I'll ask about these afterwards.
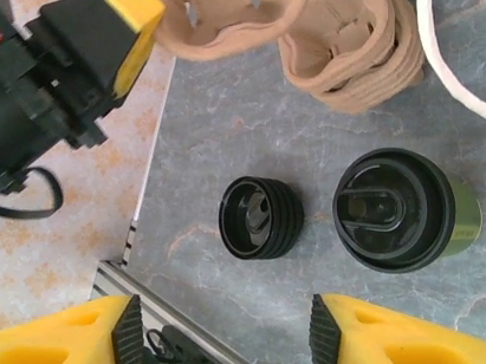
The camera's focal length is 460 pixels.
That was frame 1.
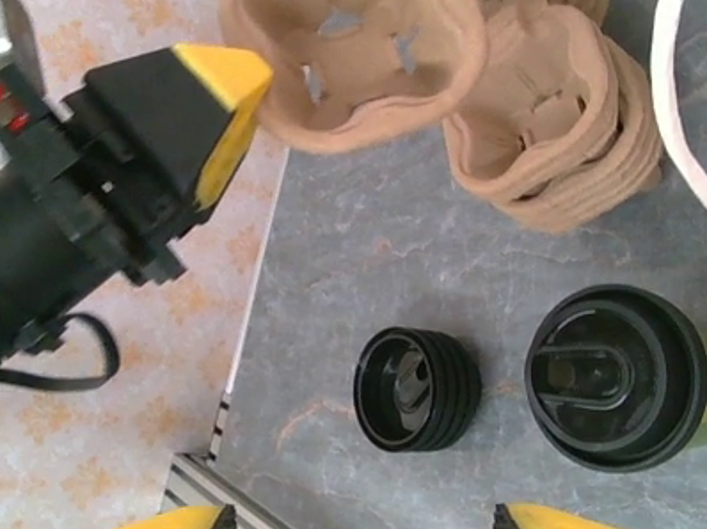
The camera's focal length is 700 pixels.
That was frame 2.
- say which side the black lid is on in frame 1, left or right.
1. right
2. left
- 1
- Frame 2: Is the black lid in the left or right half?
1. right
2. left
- 1
